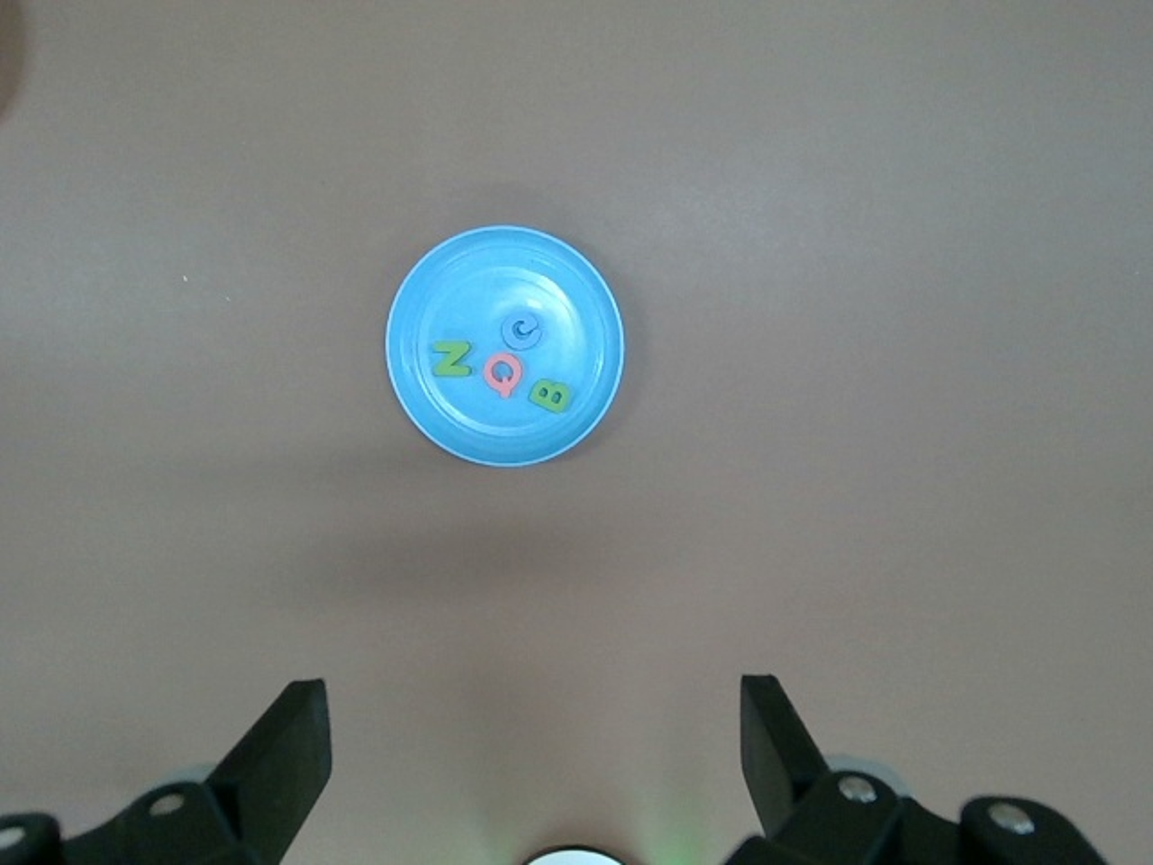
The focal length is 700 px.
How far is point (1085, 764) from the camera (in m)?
0.646
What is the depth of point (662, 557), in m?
0.628
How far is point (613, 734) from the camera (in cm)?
65.9
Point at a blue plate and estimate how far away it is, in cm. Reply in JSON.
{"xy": [424, 408], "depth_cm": 59.6}
